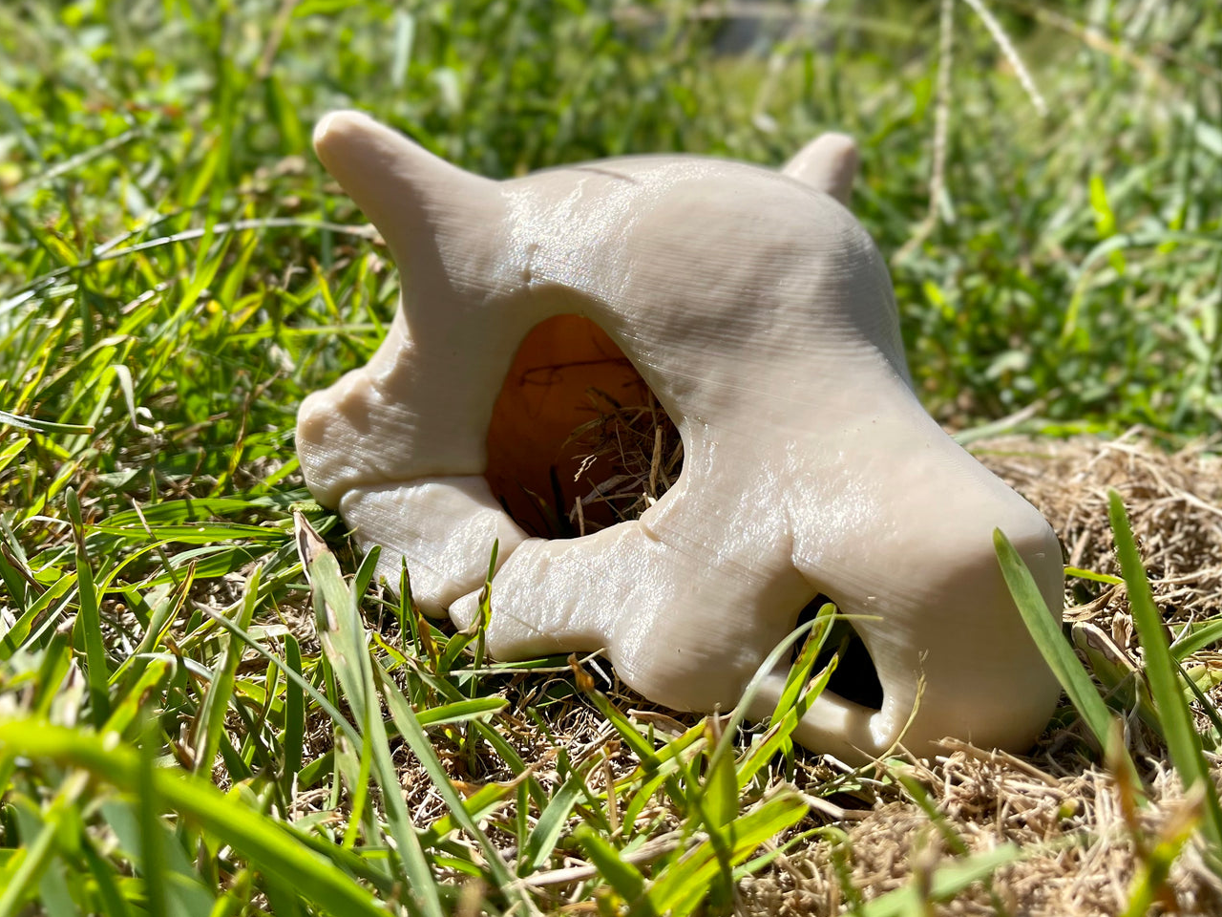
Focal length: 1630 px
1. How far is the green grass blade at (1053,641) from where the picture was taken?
Looks like 19.4 centimeters.
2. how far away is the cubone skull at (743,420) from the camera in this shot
Looks like 21.4 centimeters.
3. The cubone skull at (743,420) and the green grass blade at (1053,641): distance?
4.8 centimeters or so.
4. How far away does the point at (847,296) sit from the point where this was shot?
I'd estimate 21.9 centimeters.
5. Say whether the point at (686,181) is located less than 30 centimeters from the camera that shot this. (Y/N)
Y
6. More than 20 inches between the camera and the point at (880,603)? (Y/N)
N
